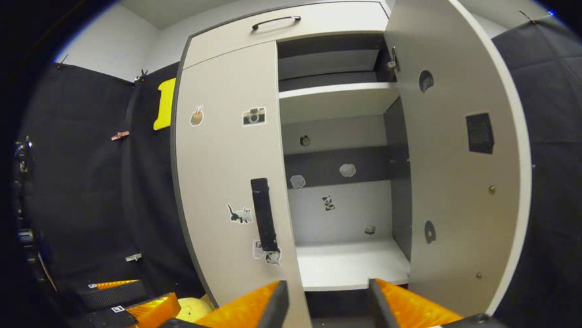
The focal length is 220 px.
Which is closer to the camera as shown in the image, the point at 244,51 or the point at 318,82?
the point at 244,51

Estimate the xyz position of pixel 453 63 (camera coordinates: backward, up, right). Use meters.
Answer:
(-0.141, 0.124, 0.153)

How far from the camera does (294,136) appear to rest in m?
0.656

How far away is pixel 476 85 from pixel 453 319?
0.196 meters

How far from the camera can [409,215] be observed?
1.327 feet

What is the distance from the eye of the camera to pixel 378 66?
52.7 centimetres

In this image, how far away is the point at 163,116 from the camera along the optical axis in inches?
33.93

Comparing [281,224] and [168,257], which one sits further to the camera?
[168,257]

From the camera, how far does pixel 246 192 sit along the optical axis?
13.70 inches

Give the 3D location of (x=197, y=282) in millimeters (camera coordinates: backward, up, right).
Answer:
(-878, -680, -535)

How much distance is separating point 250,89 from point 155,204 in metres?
0.874

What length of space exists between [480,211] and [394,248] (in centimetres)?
43.4

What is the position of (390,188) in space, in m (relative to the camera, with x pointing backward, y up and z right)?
(-0.580, -0.079, 0.298)

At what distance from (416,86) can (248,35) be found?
37.4 centimetres

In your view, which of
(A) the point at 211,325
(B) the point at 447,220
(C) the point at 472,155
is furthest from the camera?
(B) the point at 447,220

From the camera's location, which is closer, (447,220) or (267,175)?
(447,220)

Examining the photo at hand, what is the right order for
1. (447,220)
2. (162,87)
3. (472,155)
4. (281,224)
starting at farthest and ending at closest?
(162,87) > (281,224) > (447,220) > (472,155)

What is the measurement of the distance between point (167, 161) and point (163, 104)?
0.315 metres

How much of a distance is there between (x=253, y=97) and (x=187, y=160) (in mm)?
187

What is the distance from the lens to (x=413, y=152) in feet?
1.020

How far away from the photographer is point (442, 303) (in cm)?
16.4

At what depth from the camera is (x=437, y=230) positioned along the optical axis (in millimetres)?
218

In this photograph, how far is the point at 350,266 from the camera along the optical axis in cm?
43.7
